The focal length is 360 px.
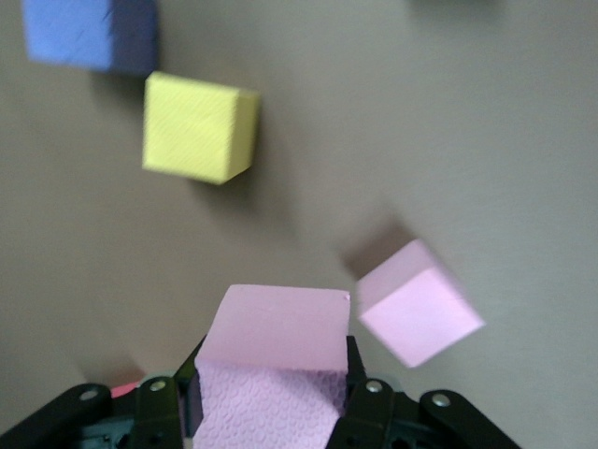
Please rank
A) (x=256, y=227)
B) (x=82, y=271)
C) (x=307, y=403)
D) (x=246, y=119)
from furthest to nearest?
(x=82, y=271)
(x=256, y=227)
(x=246, y=119)
(x=307, y=403)

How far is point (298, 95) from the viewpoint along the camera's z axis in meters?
0.280

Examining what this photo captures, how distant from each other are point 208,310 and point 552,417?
339 mm

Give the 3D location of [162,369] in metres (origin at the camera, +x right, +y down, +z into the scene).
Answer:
(-0.149, 0.151, 0.385)

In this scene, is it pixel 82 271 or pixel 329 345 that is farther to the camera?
pixel 82 271

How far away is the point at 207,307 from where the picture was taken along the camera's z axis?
352 mm

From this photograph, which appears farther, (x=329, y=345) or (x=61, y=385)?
(x=61, y=385)

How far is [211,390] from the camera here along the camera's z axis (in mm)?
128

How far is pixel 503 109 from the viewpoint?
261mm

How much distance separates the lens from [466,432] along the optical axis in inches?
3.69

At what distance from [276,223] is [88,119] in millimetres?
186

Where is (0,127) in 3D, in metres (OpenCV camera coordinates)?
(-0.273, -0.091, 0.325)

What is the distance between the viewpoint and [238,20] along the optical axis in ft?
0.883

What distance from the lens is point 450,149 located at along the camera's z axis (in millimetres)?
275

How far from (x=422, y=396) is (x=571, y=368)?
0.964 ft

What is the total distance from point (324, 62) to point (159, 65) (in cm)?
13.3

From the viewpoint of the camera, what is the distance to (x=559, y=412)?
331 mm
